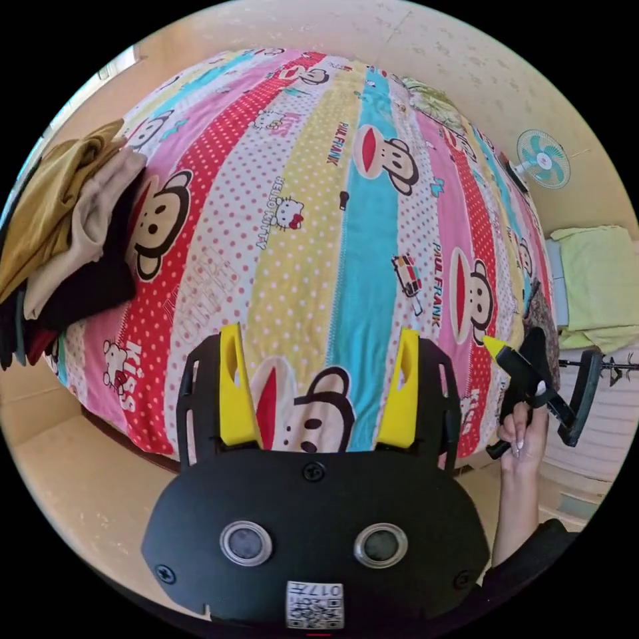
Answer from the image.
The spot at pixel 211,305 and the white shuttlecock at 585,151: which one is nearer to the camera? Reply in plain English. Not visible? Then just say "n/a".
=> n/a
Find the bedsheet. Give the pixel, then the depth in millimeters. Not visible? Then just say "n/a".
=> 346,219, 238 millimeters
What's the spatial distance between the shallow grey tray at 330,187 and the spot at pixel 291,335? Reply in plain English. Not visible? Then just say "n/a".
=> n/a
